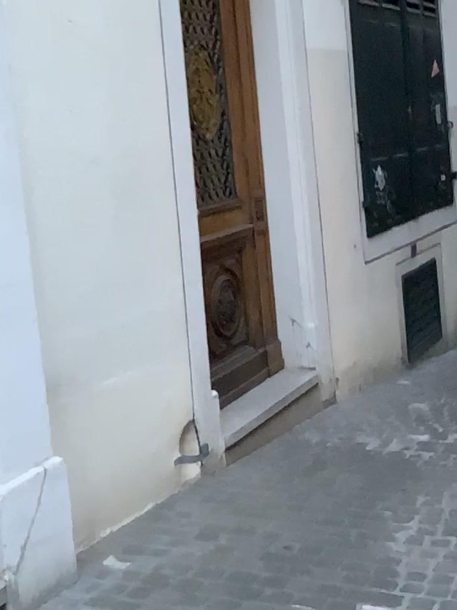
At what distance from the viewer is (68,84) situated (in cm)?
366

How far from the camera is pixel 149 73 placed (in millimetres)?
4236

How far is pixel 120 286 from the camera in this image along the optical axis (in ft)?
13.3

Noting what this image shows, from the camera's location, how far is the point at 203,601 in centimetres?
338

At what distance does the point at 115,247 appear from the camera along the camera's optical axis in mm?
4007

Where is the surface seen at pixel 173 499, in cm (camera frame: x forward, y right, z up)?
(437, -22, -79)

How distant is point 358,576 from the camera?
3.51m

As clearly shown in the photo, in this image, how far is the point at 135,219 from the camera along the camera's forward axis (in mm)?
4154

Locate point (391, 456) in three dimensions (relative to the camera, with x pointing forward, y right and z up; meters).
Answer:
(4.79, 0.74, -0.68)

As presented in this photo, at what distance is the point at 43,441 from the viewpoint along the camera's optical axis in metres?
3.55

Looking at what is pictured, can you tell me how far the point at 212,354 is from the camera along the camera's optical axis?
4.92 metres
